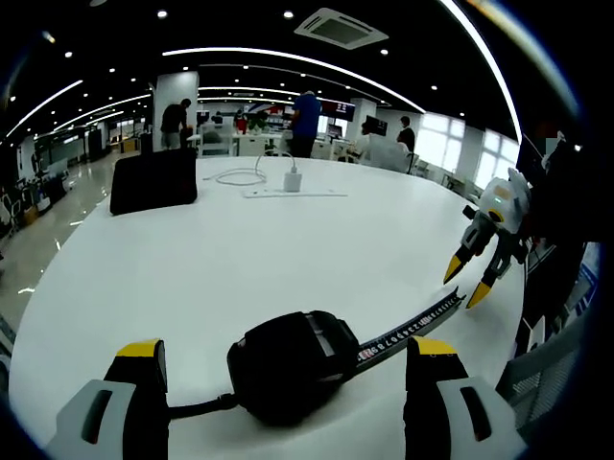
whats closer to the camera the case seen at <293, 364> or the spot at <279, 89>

case seen at <293, 364>

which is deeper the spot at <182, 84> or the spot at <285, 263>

spot at <182, 84>

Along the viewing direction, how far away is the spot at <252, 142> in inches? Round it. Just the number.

110

